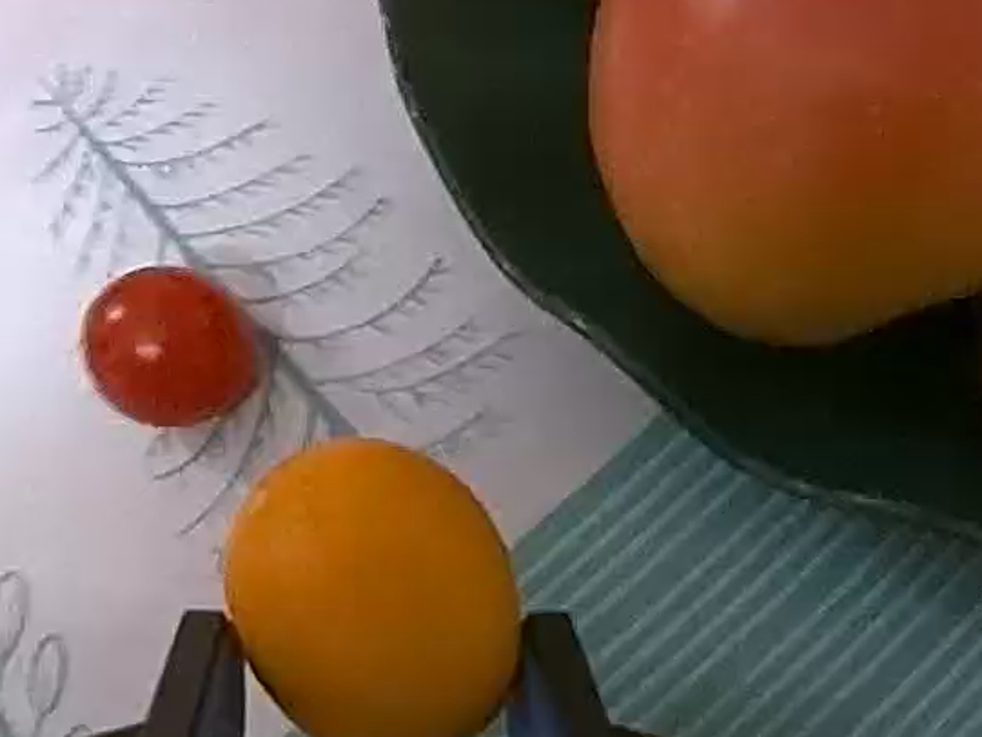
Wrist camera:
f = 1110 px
**Question:** A shout from the camera bounces off each object. Which of the orange at 373,599 or the cherry tomato at 171,354 sends its echo back slower?
**Answer:** the cherry tomato

**Question:** In a camera frame with z pointing forward, is the z-offset from the orange at 373,599 to the cherry tomato at 171,354 negative or positive?
**Answer:** positive

**Question:** If the orange at 373,599 and the cherry tomato at 171,354 traded places in a tray, with the cherry tomato at 171,354 moving to where the orange at 373,599 is, which way in the image would the cherry tomato at 171,354 move, right or left?
**Answer:** right

**Question:** If the cherry tomato at 171,354 and the orange at 373,599 are sorted by x with reverse=False, which ends up last, the orange at 373,599 or the cherry tomato at 171,354?
**Answer:** the orange

